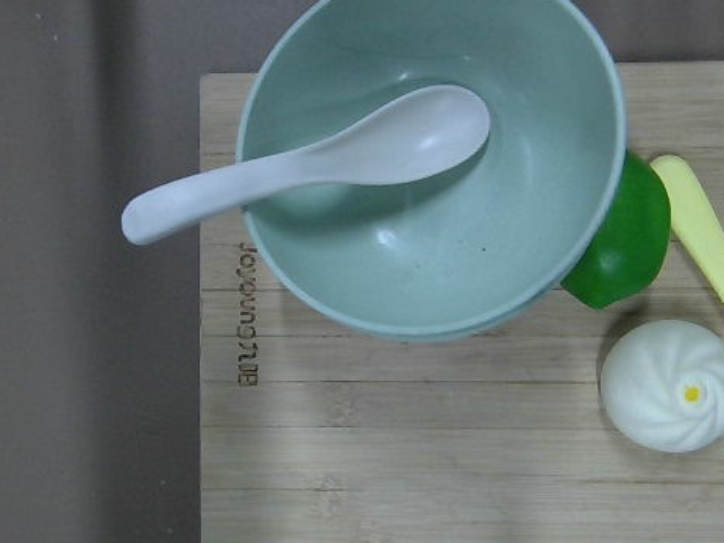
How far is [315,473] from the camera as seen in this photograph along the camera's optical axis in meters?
0.348

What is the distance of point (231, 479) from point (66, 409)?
94 mm

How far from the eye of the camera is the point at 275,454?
34.9 cm

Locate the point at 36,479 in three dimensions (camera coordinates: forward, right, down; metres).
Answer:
(0.362, -0.167, 0.107)

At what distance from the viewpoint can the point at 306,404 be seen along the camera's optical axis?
349 mm

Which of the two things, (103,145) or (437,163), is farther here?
(103,145)

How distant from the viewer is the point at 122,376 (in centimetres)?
36.4

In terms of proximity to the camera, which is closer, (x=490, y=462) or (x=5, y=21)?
(x=490, y=462)

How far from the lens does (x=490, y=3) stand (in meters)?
0.264

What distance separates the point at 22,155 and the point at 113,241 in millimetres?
66

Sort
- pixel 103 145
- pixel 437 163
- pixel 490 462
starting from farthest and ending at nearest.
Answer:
1. pixel 103 145
2. pixel 490 462
3. pixel 437 163

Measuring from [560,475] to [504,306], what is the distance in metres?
0.153

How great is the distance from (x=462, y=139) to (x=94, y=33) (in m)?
0.210

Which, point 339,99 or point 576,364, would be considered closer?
point 339,99

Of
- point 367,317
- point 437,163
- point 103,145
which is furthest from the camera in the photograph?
point 103,145

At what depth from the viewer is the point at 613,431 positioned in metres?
0.346

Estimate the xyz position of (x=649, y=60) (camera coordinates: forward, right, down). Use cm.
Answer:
(36.5, 14.3, -10.5)

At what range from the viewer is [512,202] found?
284 mm

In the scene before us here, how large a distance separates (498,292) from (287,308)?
0.421 ft

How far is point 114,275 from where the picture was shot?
36.7cm

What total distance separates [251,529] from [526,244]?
0.194 metres

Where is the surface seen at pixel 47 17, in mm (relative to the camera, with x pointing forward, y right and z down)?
(375, -164, -133)

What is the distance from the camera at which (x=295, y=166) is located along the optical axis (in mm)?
265
